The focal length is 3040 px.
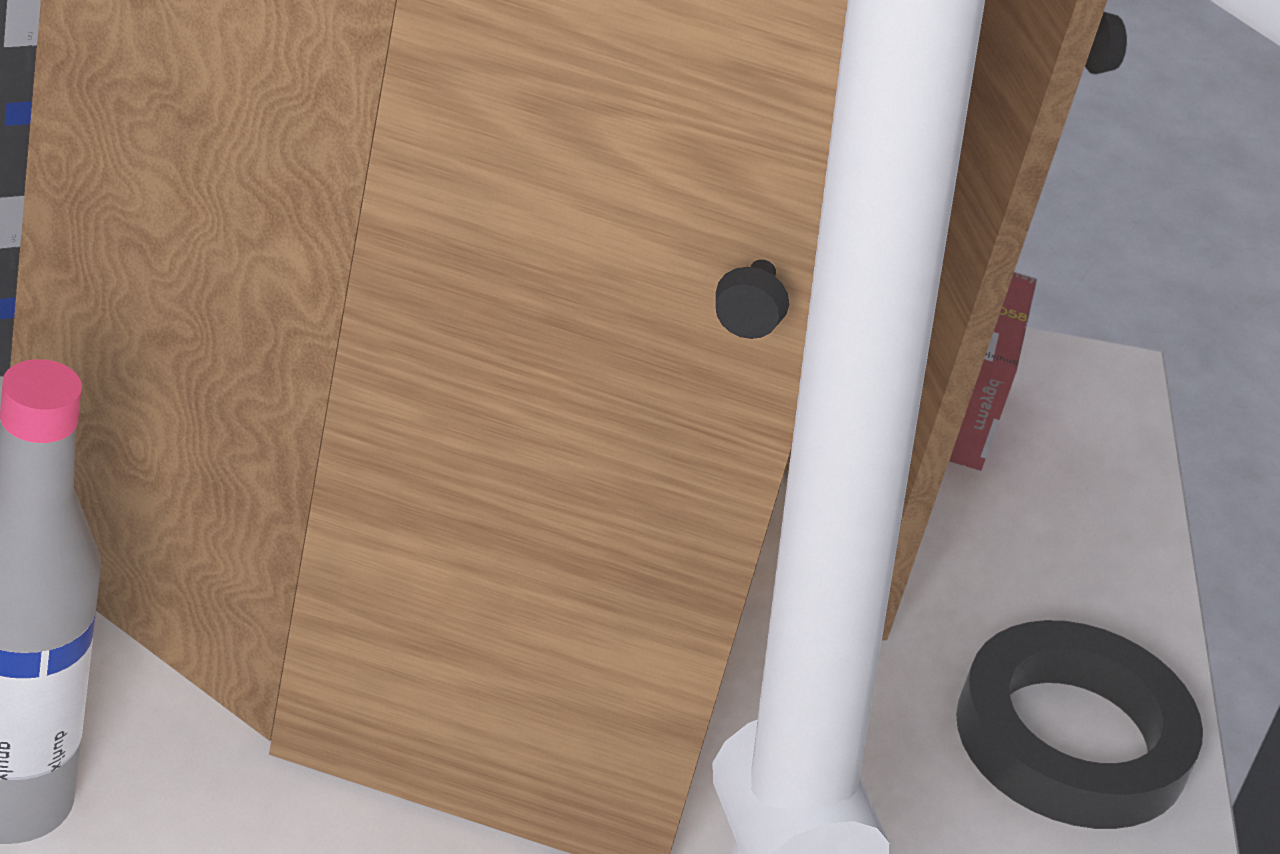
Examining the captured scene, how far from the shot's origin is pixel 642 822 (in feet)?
4.354

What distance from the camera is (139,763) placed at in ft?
4.411

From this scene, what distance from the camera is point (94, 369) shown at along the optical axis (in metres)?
1.332

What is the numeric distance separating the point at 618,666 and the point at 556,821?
0.101 meters

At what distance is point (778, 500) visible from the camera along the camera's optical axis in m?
1.568

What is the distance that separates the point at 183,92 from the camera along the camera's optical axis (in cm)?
121.7

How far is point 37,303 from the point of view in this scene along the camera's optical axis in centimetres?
133.8

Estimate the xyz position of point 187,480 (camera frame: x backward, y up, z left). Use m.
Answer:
(-1.325, -0.023, 0.197)

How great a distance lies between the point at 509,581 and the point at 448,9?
267mm

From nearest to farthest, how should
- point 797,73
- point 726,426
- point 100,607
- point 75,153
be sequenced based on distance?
1. point 797,73
2. point 726,426
3. point 75,153
4. point 100,607

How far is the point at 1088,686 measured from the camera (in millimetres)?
1501

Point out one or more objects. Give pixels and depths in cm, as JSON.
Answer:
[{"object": "bottle", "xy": [42, 599], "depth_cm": 120.8}]

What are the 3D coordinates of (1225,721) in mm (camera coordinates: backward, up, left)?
(-2475, -239, -476)

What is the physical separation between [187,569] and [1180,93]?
2.058 m

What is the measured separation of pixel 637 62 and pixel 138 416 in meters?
0.340

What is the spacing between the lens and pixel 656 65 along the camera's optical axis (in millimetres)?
1098

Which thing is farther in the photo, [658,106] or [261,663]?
[261,663]

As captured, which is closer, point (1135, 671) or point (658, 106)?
point (658, 106)
